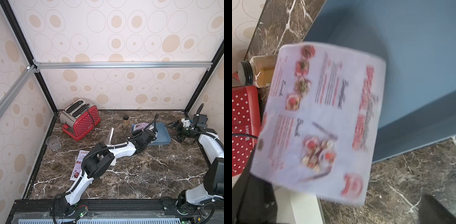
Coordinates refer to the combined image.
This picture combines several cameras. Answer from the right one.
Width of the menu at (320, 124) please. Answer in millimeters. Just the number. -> 127
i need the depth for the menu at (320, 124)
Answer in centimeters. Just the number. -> 20.5
